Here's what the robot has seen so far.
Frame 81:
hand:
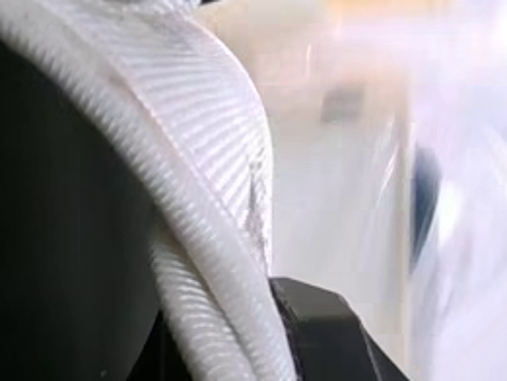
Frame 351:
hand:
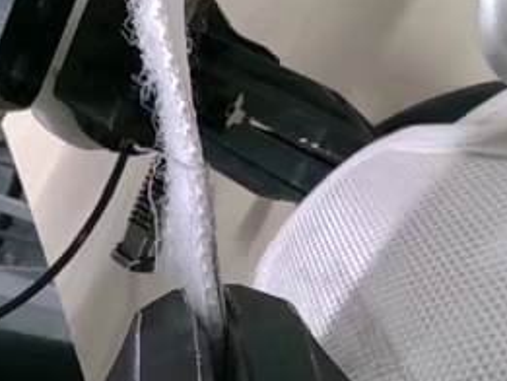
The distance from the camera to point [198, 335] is 7.8 centimeters.
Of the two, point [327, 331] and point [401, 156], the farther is point [401, 156].
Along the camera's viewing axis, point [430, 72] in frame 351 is 22.8 centimeters out.
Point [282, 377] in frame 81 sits 6.4 centimeters from the camera.
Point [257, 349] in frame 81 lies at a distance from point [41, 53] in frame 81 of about 3.0 centimeters.
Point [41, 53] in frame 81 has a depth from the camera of 6.2 centimeters.
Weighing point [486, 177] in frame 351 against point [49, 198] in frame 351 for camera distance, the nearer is point [486, 177] in frame 351.
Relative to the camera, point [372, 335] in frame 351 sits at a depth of 12.0 centimeters.
